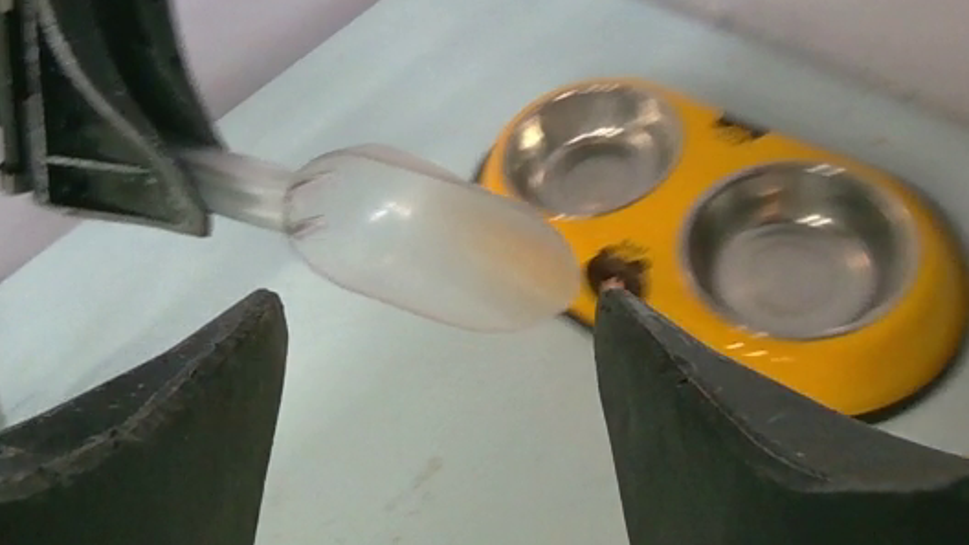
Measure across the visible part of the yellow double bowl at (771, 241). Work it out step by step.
Real size ≈ 33.9 cm
Edges: (490, 154), (964, 334)
Size in the image = sqrt((964 - 490)^2 + (334 - 154)^2) = 507 px
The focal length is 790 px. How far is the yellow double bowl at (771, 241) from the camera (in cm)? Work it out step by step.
Distance from the camera = focal length * real size / size in the image = 790 * 33.9 / 507 = 52.8 cm
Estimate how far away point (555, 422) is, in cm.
52.5
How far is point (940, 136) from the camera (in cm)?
57.1
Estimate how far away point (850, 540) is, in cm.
5.6
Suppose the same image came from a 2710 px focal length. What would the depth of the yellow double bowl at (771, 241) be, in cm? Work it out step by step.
Distance from the camera = focal length * real size / size in the image = 2710 * 33.9 / 507 = 181.2 cm
